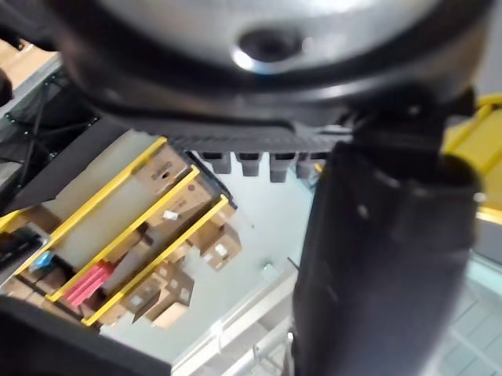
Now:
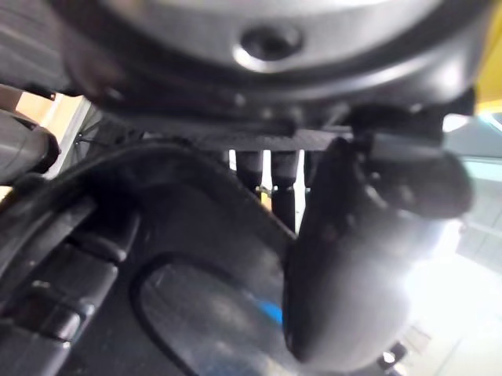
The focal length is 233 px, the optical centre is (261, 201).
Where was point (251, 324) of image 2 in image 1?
out of view
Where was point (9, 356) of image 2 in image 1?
out of view
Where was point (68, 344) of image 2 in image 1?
out of view
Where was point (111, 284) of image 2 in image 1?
out of view
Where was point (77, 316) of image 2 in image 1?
out of view
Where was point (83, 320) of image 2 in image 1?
out of view
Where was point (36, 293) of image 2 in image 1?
out of view
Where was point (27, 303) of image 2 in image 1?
out of view
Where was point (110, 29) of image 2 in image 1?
on the gripper
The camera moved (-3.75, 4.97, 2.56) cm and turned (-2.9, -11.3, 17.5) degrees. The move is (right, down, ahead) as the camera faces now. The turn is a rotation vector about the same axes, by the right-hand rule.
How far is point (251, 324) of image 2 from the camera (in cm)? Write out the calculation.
Same point in image 1: out of view, so can't triangulate
Depth by eye ≈ 12.8 cm
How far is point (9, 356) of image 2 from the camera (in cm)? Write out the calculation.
Same point in image 1: out of view, so can't triangulate
Depth by eye ≈ 7.0 cm
